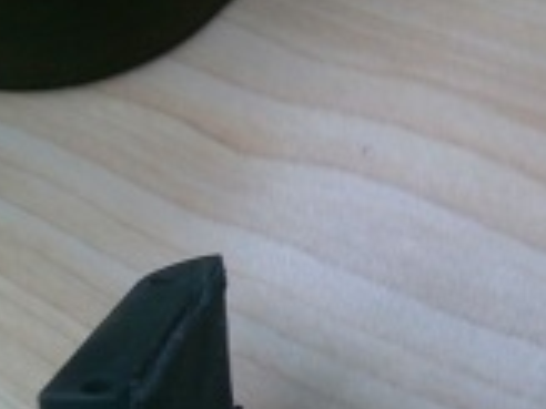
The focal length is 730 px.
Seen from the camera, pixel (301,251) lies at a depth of 128 mm.
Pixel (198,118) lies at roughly 149 mm from the camera.
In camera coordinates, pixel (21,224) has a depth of 140 mm.
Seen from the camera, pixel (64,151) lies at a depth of 149 mm.
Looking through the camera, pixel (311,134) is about 142 mm away.
